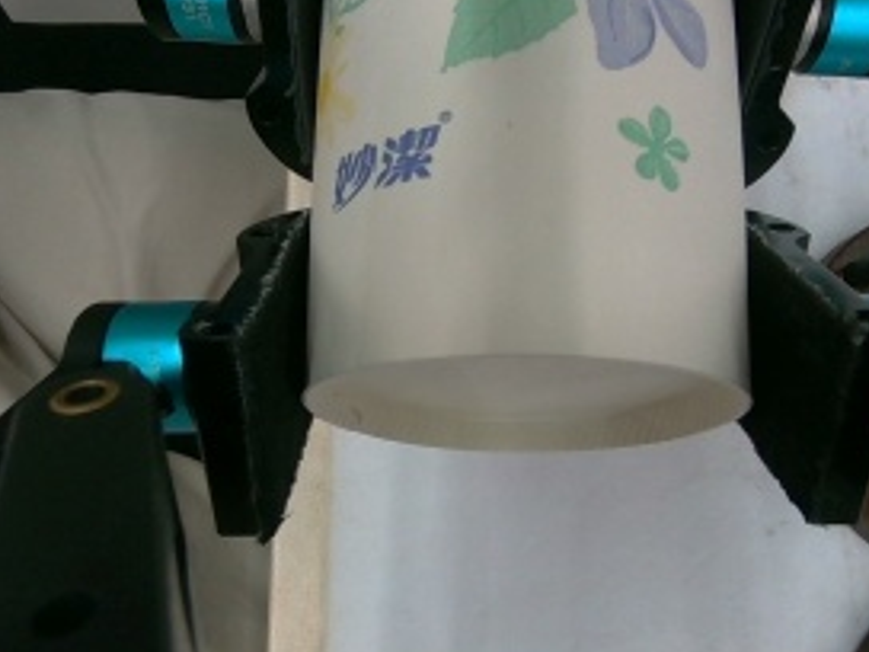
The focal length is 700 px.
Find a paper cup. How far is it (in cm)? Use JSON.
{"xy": [528, 260], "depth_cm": 6.3}
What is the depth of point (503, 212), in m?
0.064
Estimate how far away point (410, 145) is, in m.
0.069
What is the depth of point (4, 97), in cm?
35.3
